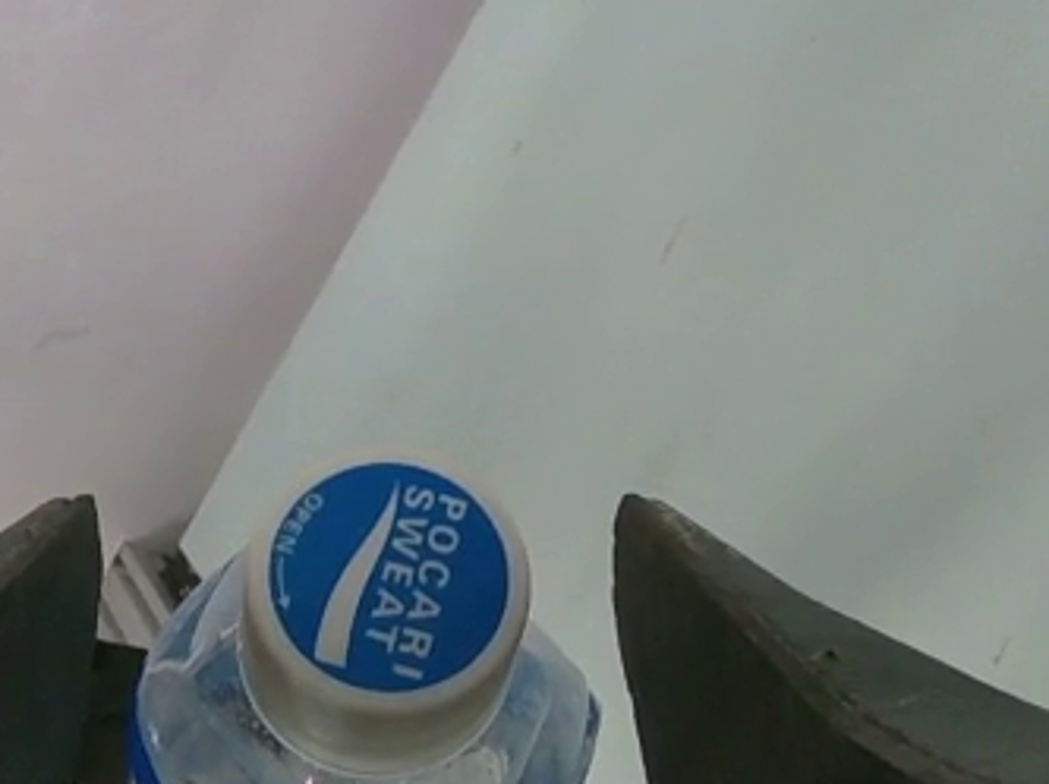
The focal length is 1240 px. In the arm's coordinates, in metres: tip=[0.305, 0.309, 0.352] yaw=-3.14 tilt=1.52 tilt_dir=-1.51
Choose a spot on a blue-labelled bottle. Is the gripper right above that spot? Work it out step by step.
Blue-labelled bottle: at (360, 722)
Where the gripper would land: (359, 527)
Gap right in the image ~ -0.014 m
Gap up in the image ~ -0.017 m
Image right, in the arm's axes = (cos(yaw), sin(yaw)) = (cos(-3.14), sin(-3.14)) = (-1.000, -0.002)
Image up, in the arm's axes = (-sin(yaw), cos(yaw)) = (0.002, -1.000)
Move = gap right * image right + gap up * image up = -0.014 * (-1.000, -0.002) + (-0.017) * (0.002, -1.000) = (0.014, 0.017) m
New position = tip + move = (0.305, 0.309) + (0.014, 0.017) = (0.319, 0.326) m
Length of the move = sqrt(0.014**2 + 0.017**2) = 0.022 m
Lined up (within 0.02 m)? 0.022 >= 0.02, so no
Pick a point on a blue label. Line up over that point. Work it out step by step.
Blue label: at (389, 565)
Where the gripper would land: (359, 527)
Gap right in the image ~ 0.000 m
Gap up in the image ~ -0.003 m
Image right, in the arm's axes = (cos(yaw), sin(yaw)) = (cos(-3.14), sin(-3.14)) = (-1.000, -0.002)
Image up, in the arm's axes = (-sin(yaw), cos(yaw)) = (0.002, -1.000)
Move = gap right * image right + gap up * image up = 0.000 * (-1.000, -0.002) + (-0.003) * (0.002, -1.000) = (0.000, 0.003) m
New position = tip + move = (0.305, 0.309) + (0.000, 0.003) = (0.305, 0.312) m
Length of the move = sqrt(0.000**2 + 0.003**2) = 0.003 m
Lined up to begin with (within 0.02 m)? 0.003 < 0.02, so yes
